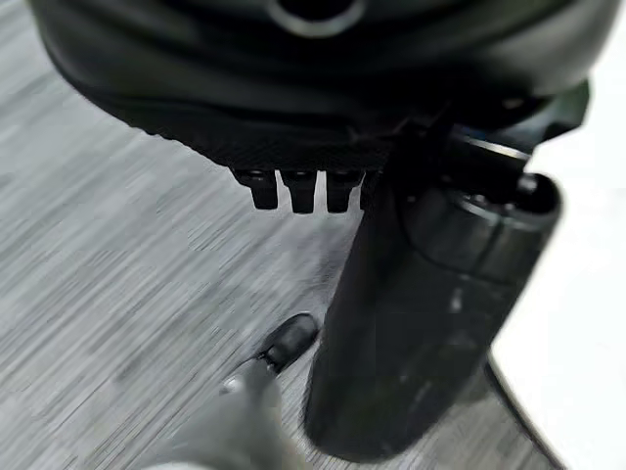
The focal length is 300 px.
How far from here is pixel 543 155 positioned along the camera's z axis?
0.273 meters

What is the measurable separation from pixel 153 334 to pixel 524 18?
66.1 cm

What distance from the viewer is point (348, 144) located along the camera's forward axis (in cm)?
6.2

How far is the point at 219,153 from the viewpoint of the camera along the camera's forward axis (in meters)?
0.070

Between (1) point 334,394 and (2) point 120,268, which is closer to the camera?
(1) point 334,394

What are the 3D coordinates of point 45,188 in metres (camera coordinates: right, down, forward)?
(-0.589, -0.126, 0.611)

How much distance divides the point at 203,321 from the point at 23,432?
1.171ft

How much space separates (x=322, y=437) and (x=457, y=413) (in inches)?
25.00

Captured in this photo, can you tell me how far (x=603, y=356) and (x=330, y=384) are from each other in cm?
29.4

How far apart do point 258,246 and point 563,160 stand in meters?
0.501

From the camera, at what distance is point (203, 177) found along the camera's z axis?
2.088ft

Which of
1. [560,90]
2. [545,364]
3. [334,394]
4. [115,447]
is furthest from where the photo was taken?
[115,447]

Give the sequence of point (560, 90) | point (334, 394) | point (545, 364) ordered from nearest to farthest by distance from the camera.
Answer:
1. point (560, 90)
2. point (334, 394)
3. point (545, 364)

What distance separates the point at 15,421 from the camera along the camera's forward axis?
1.677ft

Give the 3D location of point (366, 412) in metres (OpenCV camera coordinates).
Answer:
(0.008, 0.035, 0.064)

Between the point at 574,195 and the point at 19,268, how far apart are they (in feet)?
2.889

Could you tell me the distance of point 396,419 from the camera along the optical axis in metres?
0.062

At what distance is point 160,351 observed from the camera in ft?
1.826

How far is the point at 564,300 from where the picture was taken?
0.820 ft

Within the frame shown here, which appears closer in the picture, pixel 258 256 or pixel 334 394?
pixel 334 394

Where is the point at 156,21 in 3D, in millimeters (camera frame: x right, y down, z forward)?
(-23, -31, 40)

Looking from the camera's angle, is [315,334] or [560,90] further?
[315,334]

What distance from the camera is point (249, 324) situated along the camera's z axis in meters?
0.579
